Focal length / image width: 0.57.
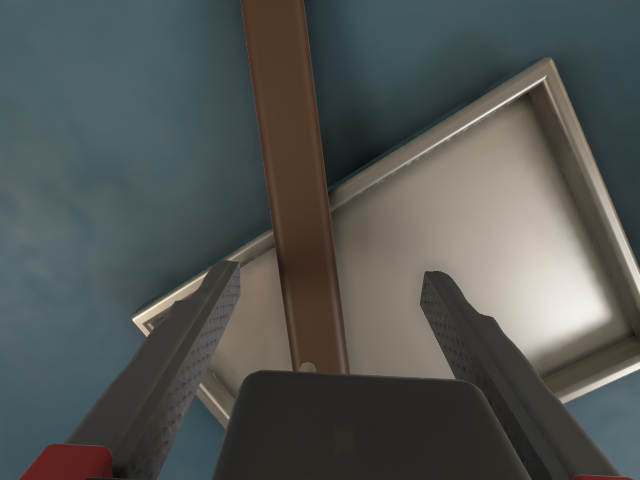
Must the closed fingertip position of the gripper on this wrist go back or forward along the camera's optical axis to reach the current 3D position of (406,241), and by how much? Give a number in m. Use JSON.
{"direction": "forward", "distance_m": 0.022}

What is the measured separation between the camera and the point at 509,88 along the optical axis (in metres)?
0.153

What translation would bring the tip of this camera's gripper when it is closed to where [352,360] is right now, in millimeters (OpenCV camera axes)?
(13, 48, 43)

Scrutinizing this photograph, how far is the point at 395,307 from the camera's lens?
0.658 feet

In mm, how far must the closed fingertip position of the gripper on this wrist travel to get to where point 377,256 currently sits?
36

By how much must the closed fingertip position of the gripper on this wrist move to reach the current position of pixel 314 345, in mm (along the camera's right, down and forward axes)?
(-7, 27, -3)

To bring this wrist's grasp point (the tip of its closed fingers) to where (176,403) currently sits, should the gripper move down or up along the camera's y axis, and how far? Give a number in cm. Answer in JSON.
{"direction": "down", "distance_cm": 2.2}

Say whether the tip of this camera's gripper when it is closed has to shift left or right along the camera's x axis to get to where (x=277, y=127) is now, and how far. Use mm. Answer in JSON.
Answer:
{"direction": "left", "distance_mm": 23}

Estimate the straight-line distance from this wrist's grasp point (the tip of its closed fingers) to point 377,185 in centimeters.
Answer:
5.3

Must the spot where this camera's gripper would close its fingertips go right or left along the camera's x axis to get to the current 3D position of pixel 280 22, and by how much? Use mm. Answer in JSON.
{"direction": "left", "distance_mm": 21}

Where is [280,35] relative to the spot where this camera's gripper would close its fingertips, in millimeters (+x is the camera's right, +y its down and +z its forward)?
(-21, -101, -17)

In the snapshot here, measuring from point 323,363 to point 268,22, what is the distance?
0.144 m

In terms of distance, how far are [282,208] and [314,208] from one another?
1.4 cm

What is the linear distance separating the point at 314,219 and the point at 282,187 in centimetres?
1.9

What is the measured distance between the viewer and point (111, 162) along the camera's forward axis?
0.622 ft

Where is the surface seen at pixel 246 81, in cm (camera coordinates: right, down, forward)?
(-3.5, -7.5, 17.7)

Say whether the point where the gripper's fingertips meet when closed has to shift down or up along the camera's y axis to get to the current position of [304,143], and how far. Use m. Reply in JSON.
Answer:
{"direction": "up", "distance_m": 0.059}

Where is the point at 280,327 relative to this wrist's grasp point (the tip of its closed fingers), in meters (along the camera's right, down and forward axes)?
(-0.027, 0.029, 0.038)

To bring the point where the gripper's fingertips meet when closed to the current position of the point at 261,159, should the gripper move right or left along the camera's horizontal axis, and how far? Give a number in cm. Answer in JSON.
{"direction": "left", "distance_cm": 3.4}

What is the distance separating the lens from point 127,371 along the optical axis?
9.4 cm
